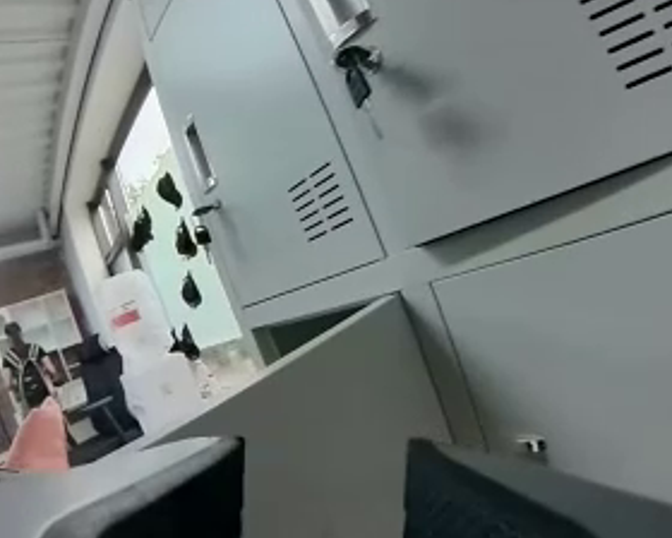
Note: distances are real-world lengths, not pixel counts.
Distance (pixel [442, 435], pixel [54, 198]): 432 centimetres
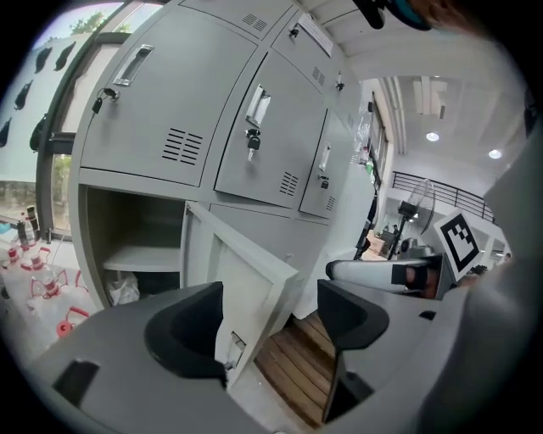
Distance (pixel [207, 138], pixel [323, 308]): 32 centimetres
